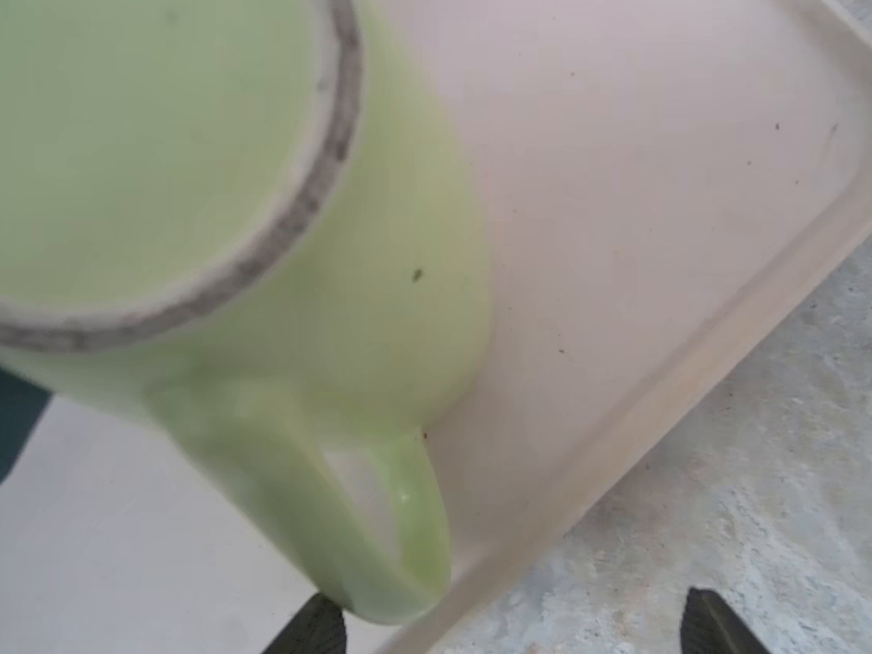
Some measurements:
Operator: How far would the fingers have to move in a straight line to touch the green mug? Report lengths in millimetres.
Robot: Roughly 90 mm
